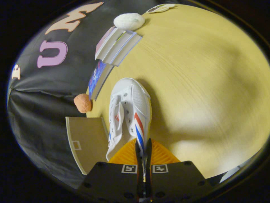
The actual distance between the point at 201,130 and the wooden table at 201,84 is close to 8.7 cm.
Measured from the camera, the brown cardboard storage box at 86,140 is 26.6 cm away.
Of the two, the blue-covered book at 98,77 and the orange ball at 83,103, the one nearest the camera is the blue-covered book.
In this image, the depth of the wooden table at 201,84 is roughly 12.1 cm.
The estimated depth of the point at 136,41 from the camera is 26.1 cm.
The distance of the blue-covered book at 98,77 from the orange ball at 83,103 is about 23.5 cm.
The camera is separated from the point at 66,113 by 70.3 cm.
